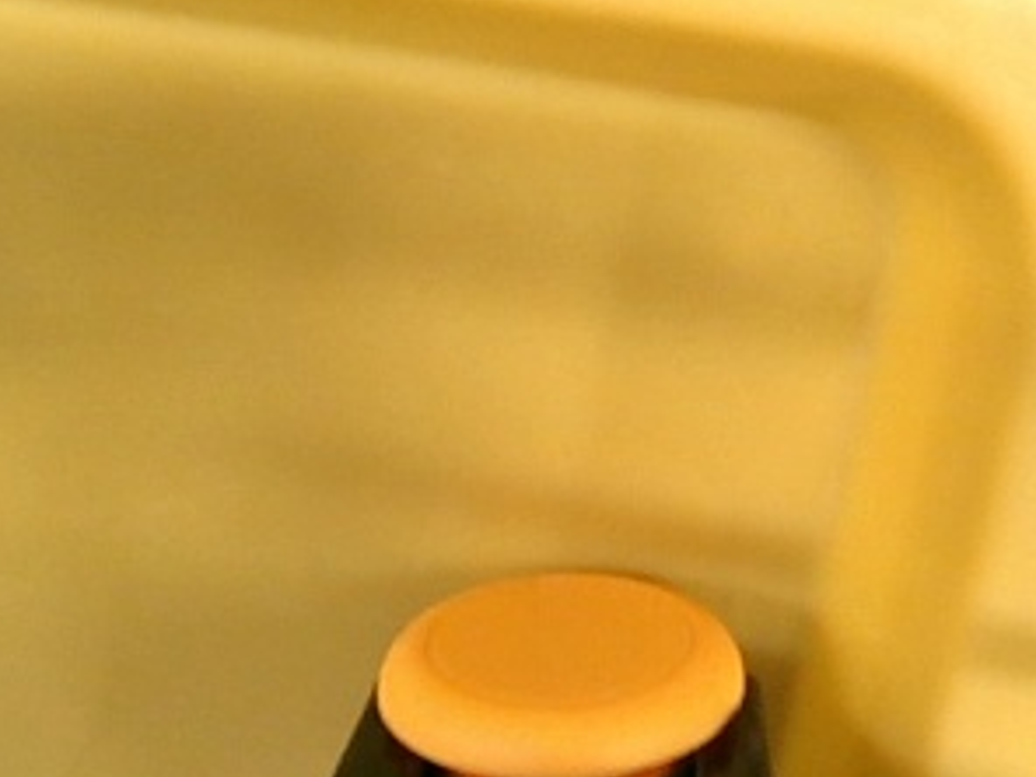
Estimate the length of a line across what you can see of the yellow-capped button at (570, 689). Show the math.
Physical size ≈ 3.6 cm
Opposite edges: (379, 689), (740, 689)
Apparent size = 740 − 379 = 361 px
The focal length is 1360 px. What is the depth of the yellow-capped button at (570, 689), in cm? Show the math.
Depth = focal length × physical size ÷ apparent size = 1360 × 3.6 ÷ 361 = 13.6 cm
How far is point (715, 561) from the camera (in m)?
0.162
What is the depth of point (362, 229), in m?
0.153
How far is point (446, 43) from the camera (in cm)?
14.7
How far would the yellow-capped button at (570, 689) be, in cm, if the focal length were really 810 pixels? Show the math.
Depth = focal length × physical size ÷ apparent size = 810 × 3.6 ÷ 361 = 8.1 cm
